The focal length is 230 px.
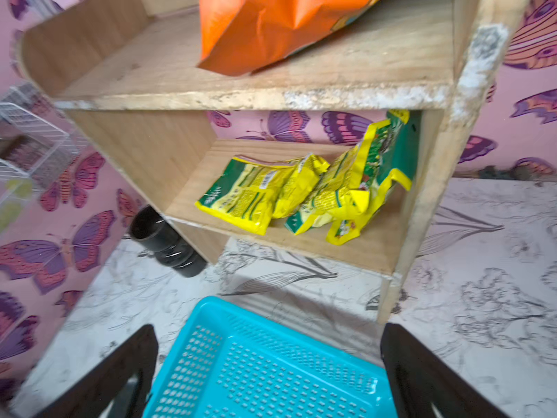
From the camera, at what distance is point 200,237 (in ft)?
1.70

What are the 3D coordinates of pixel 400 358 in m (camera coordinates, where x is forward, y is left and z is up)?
(0.089, -0.044, -0.051)

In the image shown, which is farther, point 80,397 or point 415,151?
point 415,151

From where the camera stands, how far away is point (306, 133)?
2.081 ft

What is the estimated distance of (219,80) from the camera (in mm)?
167

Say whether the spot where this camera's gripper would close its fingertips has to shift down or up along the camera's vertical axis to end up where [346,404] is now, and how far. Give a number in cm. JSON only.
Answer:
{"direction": "down", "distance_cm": 24.0}

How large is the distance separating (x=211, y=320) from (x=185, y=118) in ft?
1.16

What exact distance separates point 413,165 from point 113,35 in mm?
386

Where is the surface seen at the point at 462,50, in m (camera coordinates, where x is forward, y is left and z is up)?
(0.101, -0.078, 0.063)

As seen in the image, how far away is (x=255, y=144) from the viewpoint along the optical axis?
0.47 metres

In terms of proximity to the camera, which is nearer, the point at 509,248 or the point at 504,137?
the point at 509,248

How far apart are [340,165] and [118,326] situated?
0.61m

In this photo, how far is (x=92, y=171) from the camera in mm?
687

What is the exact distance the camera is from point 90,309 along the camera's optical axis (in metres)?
0.60

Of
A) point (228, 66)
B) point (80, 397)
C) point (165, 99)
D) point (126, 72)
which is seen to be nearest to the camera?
point (80, 397)

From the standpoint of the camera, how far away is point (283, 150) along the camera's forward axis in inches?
17.16

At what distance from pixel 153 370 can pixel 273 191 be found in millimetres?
254

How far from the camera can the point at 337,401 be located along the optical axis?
1.267 feet

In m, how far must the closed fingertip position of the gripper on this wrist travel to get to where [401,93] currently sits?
0.12

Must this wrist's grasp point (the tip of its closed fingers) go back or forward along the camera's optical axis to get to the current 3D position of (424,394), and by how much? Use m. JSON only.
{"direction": "back", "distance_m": 0.019}

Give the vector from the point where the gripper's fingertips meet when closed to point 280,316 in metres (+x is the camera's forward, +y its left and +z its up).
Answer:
(0.386, -0.006, -0.155)

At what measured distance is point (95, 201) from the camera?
70.3 centimetres

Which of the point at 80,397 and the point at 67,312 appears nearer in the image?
the point at 80,397

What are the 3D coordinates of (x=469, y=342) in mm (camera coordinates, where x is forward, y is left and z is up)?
(393, -306, -201)

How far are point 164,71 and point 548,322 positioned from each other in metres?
0.62

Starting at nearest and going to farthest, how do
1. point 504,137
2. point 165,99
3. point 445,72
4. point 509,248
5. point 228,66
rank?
point 445,72 < point 228,66 < point 165,99 < point 509,248 < point 504,137

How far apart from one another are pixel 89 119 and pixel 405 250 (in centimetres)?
39.1
